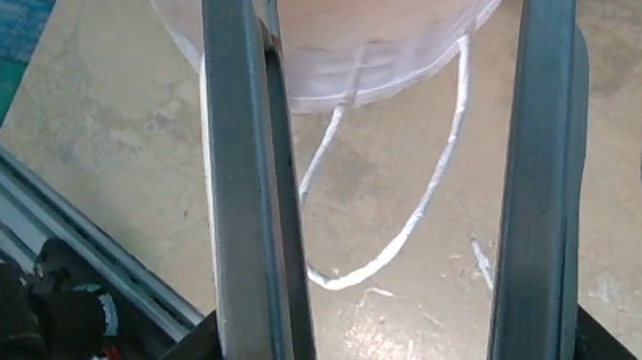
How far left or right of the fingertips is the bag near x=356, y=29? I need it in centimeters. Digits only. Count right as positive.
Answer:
-2.3
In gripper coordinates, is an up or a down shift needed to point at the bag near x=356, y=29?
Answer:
down
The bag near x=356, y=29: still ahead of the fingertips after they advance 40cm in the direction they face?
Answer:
no
